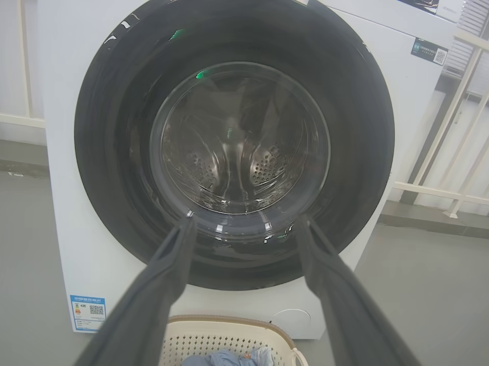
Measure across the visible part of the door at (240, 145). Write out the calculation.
Real size ~ 47.8 cm
Opposite edges: (75, 145), (394, 145)
Apparent size = 394 - 75 = 319 px
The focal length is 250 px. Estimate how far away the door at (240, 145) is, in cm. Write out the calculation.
Depth = focal length * real size / apparent size = 250 * 47.8 / 319 = 37.5 cm
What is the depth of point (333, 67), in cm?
34.4
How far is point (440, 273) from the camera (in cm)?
112.1
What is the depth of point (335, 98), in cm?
37.1
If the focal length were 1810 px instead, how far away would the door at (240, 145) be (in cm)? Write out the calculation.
Depth = focal length * real size / apparent size = 1810 * 47.8 / 319 = 271.2 cm
